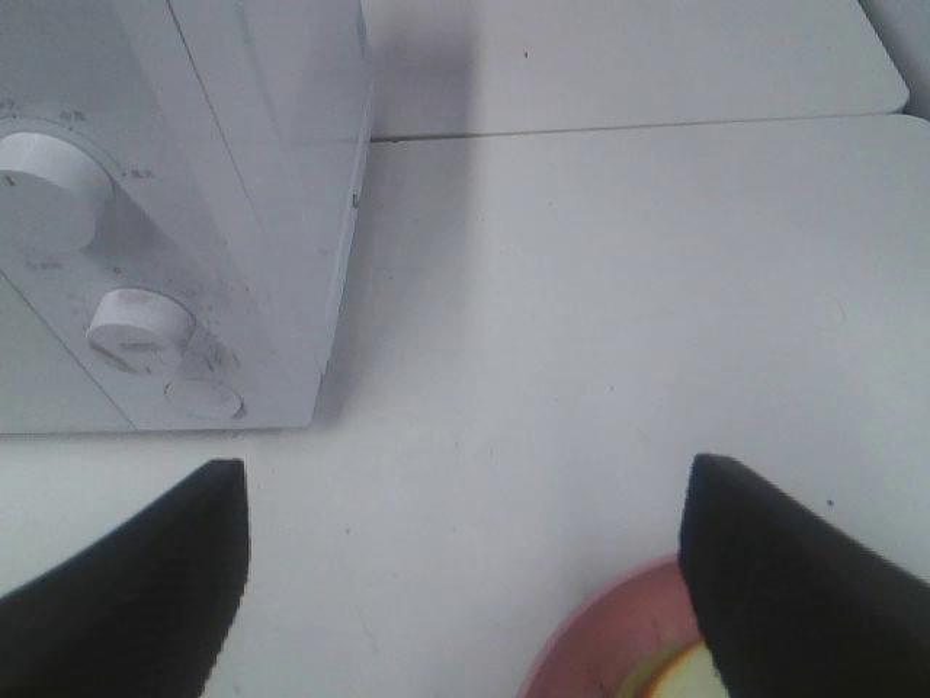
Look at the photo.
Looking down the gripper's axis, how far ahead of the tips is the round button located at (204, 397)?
Still 218 millimeters.
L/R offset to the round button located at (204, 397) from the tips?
122 millimeters left, more or less.
